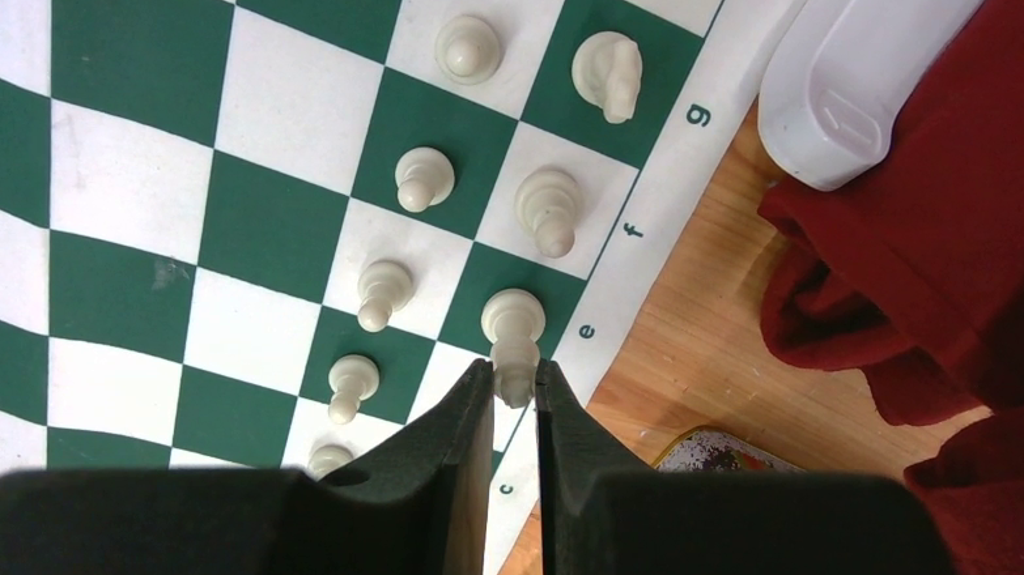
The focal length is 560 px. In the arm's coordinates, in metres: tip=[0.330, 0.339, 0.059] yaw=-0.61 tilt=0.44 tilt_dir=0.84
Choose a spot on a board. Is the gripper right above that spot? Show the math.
Board: at (211, 115)
Going straight down, the gripper lands at: (514, 333)
Offset right in the picture ~ -0.079 m
Offset up in the picture ~ 0.062 m
Picture right, in the arm's axes = (cos(yaw), sin(yaw)) = (cos(-0.61), sin(-0.61)) = (0.820, -0.573)
Picture up, in the arm's axes = (-sin(yaw), cos(yaw)) = (0.573, 0.820)
Move = offset right * picture right + offset up * picture up = -0.079 * (0.820, -0.573) + 0.062 * (0.573, 0.820) = (-0.029, 0.096) m
Goal = tip + move = (0.330, 0.339) + (-0.029, 0.096) = (0.301, 0.435) m
Distance to move = sqrt((-0.029)**2 + 0.096**2) = 0.100 m
Lined up (within 0.02 m)? 0.100 >= 0.02, so no
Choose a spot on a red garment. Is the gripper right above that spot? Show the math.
Red garment: at (934, 285)
Going straight down, the gripper lands at: (514, 333)
Offset right in the picture ~ 0.090 m
Offset up in the picture ~ 0.032 m
Picture right, in the arm's axes = (cos(yaw), sin(yaw)) = (cos(-0.61), sin(-0.61)) = (0.820, -0.573)
Picture up, in the arm's axes = (-sin(yaw), cos(yaw)) = (0.573, 0.820)
Move = offset right * picture right + offset up * picture up = 0.090 * (0.820, -0.573) + 0.032 * (0.573, 0.820) = (0.092, -0.025) m
Goal = tip + move = (0.330, 0.339) + (0.092, -0.025) = (0.422, 0.314) m
Distance to move = sqrt(0.092**2 + (-0.025)**2) = 0.095 m
Lined up (within 0.02 m)? 0.095 >= 0.02, so no
